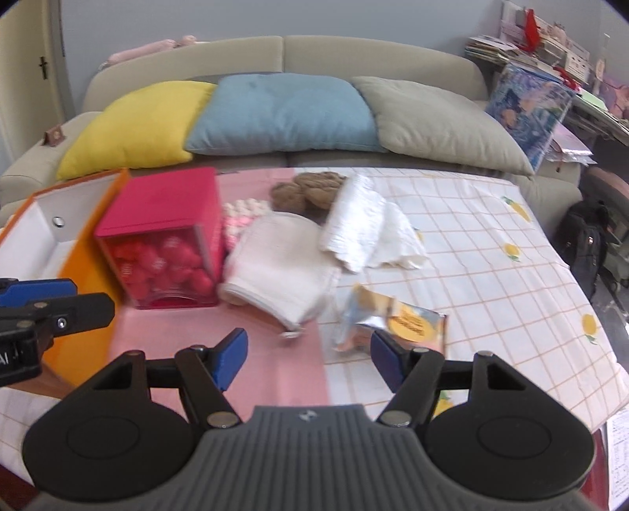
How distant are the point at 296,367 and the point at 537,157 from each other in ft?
2.896

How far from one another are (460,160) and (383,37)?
3.221 ft

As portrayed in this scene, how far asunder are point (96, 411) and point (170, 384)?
0.109ft

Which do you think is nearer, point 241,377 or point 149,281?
point 241,377

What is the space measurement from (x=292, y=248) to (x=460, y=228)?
28.6 centimetres

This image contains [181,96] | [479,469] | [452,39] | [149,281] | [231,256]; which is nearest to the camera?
[479,469]

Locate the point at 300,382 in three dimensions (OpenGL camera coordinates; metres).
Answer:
(-0.009, -0.111, -0.263)

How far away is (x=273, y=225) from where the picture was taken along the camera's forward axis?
1.203 feet

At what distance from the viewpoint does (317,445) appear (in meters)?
0.048

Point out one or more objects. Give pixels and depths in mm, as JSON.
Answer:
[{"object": "orange storage box", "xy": [94, 220], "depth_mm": 262}, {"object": "sofa", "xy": [283, 55], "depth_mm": 988}, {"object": "folded white towel", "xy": [275, 263], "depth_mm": 340}, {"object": "packet", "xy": [393, 318], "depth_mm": 261}, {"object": "pink cube container", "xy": [164, 232], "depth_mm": 259}]

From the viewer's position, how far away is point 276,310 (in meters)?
0.285

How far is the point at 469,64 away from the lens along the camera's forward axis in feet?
3.349

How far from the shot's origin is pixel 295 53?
3.238 feet

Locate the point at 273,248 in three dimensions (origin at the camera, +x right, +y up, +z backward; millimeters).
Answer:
(-44, 19, -350)

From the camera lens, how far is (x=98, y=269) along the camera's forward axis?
0.266 m

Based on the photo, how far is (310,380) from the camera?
265 mm

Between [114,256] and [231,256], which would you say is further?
[231,256]

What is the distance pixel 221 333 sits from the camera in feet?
0.979
